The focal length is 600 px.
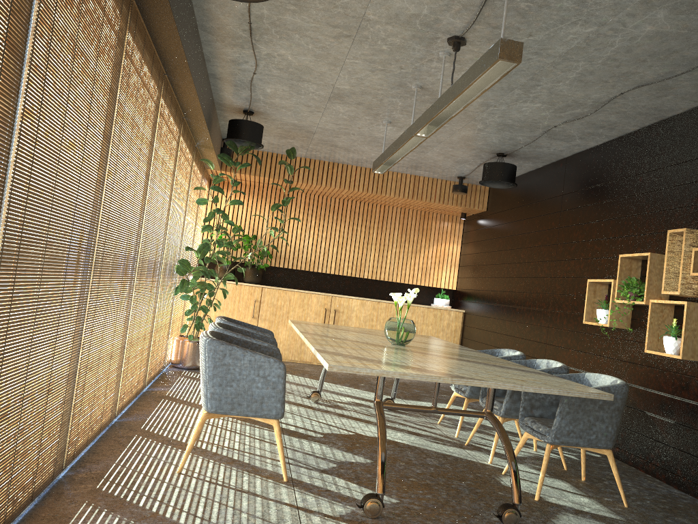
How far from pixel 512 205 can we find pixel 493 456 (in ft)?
16.3

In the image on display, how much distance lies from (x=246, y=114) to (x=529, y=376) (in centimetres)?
521

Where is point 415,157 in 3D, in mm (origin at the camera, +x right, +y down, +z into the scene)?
(1012, -1582, 9201)

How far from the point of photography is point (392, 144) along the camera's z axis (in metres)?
6.55

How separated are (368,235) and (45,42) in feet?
29.7

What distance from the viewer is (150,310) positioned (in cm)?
631

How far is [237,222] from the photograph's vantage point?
437 inches

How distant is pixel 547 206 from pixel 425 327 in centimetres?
351

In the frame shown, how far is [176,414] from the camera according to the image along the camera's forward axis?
18.8ft

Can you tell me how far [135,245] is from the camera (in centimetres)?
509

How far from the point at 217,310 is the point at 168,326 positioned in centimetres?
248

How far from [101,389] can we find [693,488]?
16.1ft

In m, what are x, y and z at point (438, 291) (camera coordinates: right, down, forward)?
(1.76, 0.58, 11.87)

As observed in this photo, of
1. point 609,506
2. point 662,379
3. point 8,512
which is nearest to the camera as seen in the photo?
point 8,512

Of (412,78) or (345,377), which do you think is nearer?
(412,78)

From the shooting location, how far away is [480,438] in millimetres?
6361

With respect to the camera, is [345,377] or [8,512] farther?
[345,377]

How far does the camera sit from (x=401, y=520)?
12.3 feet

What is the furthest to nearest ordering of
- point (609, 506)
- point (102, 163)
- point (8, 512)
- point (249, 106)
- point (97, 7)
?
point (249, 106) > point (609, 506) > point (102, 163) > point (97, 7) > point (8, 512)

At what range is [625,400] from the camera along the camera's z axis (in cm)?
464

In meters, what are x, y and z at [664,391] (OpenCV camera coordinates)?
(2.93, 1.21, 5.61)

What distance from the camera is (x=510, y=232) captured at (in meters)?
9.53

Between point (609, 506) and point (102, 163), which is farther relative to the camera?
point (609, 506)
